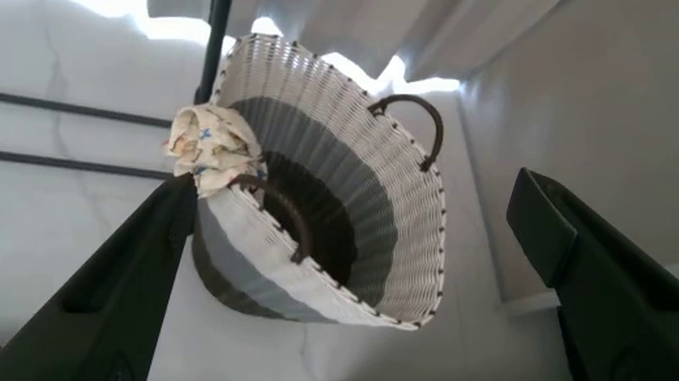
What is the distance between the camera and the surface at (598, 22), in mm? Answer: 1133 millimeters.
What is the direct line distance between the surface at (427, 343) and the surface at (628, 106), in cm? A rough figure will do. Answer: 77 centimeters.
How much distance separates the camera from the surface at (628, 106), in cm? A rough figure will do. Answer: 104 centimeters.
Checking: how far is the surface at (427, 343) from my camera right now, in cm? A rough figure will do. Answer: 110 centimeters.
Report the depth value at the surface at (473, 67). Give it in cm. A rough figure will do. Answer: 146 centimeters.
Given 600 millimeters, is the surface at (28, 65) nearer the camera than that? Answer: No.
